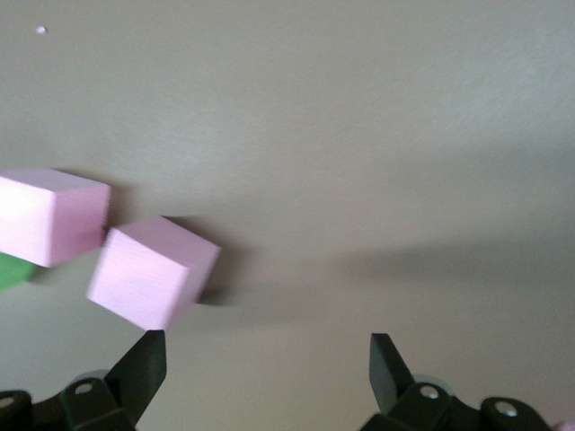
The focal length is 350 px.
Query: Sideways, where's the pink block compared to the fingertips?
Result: 85 mm left
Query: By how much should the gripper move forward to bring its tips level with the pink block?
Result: 81 mm
